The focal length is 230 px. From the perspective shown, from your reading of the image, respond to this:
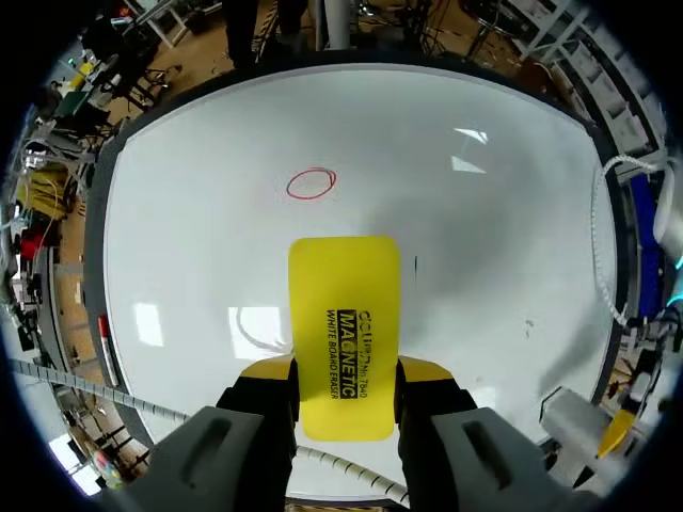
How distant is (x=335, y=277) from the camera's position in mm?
88

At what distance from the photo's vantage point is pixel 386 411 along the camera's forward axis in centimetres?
8.7

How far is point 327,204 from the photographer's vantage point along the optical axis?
0.189 metres

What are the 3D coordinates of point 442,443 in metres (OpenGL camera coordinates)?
(0.025, -0.047, -0.040)

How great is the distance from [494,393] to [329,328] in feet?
0.766

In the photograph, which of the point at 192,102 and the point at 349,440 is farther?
the point at 192,102

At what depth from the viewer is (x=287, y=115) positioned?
0.192 metres

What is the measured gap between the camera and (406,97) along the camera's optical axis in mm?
188

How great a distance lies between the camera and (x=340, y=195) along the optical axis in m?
0.189

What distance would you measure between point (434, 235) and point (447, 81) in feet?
0.653

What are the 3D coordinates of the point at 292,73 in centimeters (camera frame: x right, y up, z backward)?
(-6.4, 22.4, -19.2)

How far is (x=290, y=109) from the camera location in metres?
0.192

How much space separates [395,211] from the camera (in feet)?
0.614

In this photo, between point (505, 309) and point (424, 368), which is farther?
point (505, 309)

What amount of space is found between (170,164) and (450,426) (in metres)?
0.338

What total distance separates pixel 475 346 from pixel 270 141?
0.286 m

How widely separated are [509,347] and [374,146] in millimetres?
248

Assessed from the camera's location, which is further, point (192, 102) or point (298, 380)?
point (192, 102)

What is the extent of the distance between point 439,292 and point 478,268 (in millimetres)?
47

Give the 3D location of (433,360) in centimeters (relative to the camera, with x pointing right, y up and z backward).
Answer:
(8.1, -9.2, -18.5)

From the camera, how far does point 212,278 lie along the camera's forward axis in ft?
0.631
